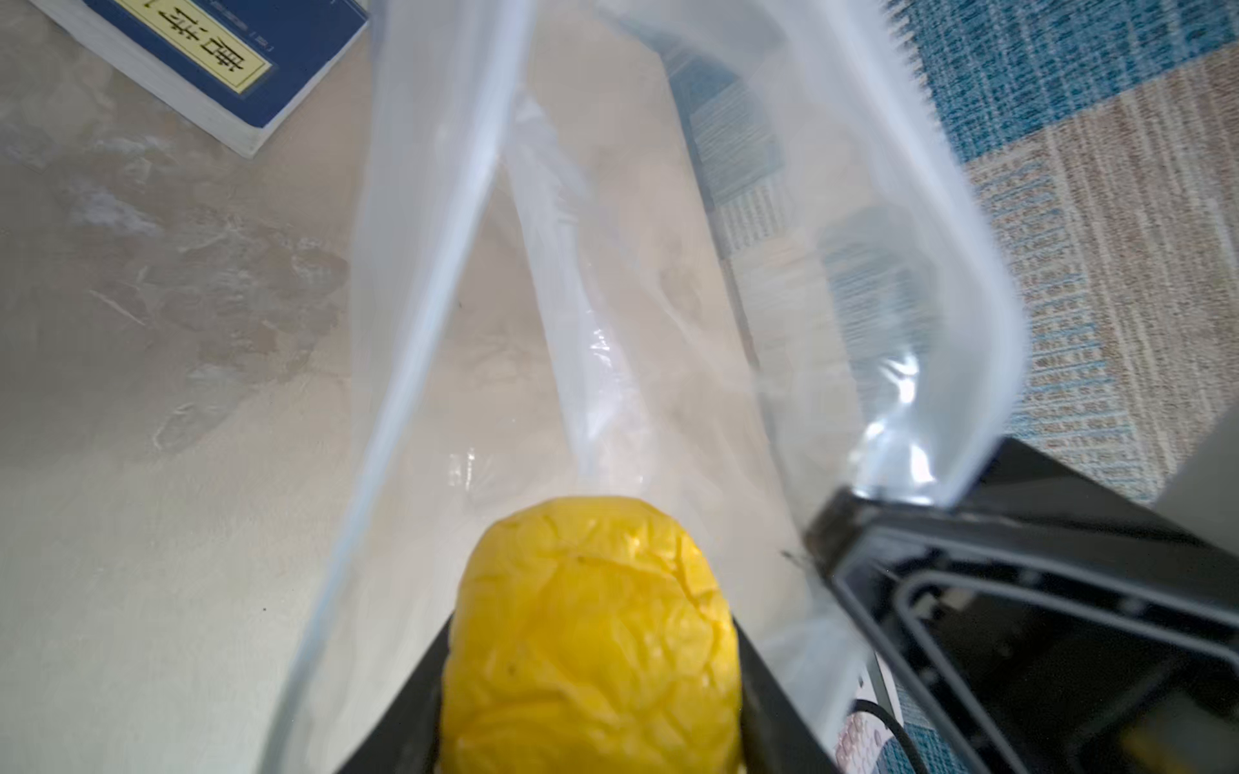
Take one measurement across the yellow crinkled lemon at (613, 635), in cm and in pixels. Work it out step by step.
Physical span ≈ 4.7 cm
Edge pixels: (450, 635), (736, 635)
Span in the image = 736 − 450 = 286 px
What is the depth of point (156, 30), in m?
0.19
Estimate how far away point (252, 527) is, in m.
0.19
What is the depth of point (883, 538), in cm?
7.7
